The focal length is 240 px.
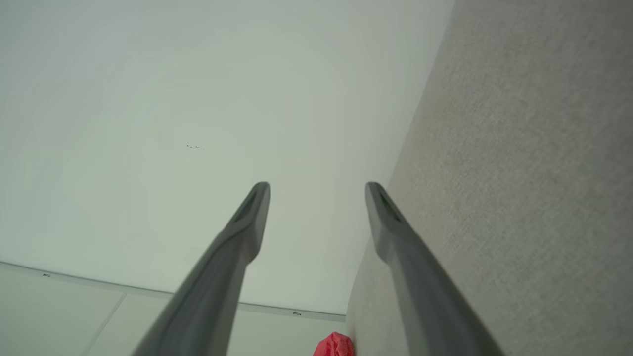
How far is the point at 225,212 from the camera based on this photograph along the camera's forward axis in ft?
2.59

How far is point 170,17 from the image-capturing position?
49.2cm

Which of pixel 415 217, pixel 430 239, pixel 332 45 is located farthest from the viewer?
pixel 332 45

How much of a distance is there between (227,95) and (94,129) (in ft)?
1.34

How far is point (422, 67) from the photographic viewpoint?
512 millimetres

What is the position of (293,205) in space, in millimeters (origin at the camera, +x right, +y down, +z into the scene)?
(-70, 98, 763)

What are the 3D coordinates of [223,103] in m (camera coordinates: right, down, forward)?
(-0.225, -0.177, 0.591)

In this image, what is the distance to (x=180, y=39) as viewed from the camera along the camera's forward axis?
1.690ft

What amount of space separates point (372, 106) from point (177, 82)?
1.531 feet

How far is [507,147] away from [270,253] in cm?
84.9

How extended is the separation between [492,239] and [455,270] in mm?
57

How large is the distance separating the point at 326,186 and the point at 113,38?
0.62m

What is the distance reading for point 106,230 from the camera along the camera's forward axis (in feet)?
2.91

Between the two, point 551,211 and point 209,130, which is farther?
point 209,130

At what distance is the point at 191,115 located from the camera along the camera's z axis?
0.61m

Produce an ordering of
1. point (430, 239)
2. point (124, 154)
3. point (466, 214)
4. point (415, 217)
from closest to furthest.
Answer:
point (466, 214) < point (430, 239) < point (415, 217) < point (124, 154)

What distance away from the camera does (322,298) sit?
1042 mm

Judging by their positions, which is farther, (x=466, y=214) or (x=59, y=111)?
(x=59, y=111)

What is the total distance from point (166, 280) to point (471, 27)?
1.28 metres

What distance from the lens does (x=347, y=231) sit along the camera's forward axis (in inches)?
31.53

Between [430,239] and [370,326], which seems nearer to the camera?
[430,239]

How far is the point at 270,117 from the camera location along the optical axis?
0.61 m

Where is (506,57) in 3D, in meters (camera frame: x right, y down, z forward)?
(0.159, -0.098, 0.193)
